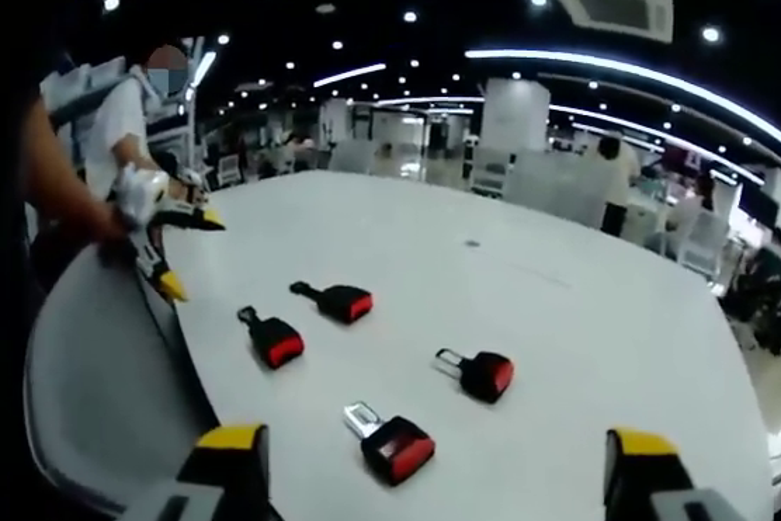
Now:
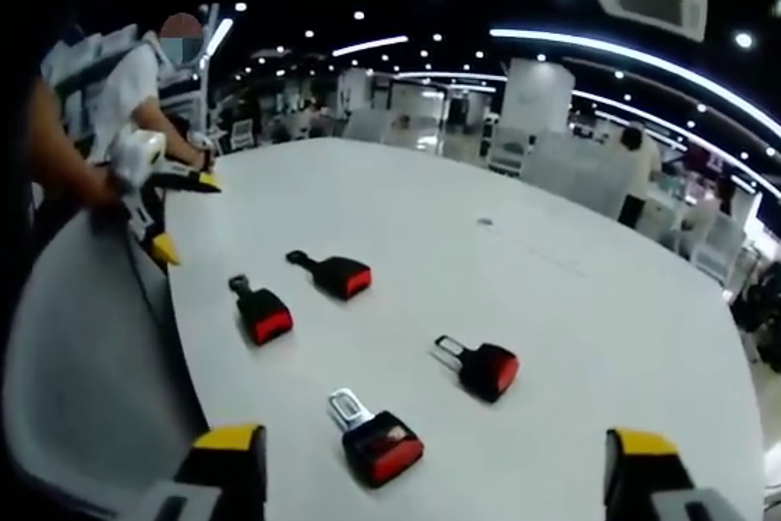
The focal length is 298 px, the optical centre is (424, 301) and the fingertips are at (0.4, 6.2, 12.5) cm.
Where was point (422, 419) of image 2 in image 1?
[430, 421]
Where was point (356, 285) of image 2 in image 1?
[358, 310]
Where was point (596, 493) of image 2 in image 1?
[596, 492]
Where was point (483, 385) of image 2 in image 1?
[483, 389]
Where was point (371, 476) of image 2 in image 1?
[390, 475]
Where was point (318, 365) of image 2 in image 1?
[330, 383]
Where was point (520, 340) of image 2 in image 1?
[513, 348]
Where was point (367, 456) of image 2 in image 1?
[385, 456]
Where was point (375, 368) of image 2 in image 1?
[384, 382]
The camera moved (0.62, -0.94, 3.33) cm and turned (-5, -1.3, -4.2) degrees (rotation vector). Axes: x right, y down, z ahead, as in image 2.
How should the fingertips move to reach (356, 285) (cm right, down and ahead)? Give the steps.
Same point in image 1: (358, 310)
Lens distortion: small
Without the rotation = (358, 310) rotated by (5, 1.3, 4.2) degrees = (365, 279)
Shift in x = 365 − 356 = 9 px, too small to triangulate
Depth ≈ 36.2 cm
Right of the camera ≈ -8.5 cm
Down from the camera ≈ -1.9 cm
From the fingertips = (right, down, depth) − fingertips = (-8.5, -1.9, 36.2) − (0.4, 6.2, 12.5) = (-8.9, -8.1, 23.7) cm
Between the fingers? no
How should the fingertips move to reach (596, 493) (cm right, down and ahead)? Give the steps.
Same point in image 1: (596, 492)
Lens distortion: too large to triangulate
Depth ≈ 18.8 cm
Right of the camera ≈ 15.1 cm
Down from the camera ≈ 17.0 cm
From the fingertips = (right, down, depth) − fingertips = (15.1, 17.0, 18.8) − (0.4, 6.2, 12.5) = (14.7, 10.8, 6.3) cm
Between the fingers? no
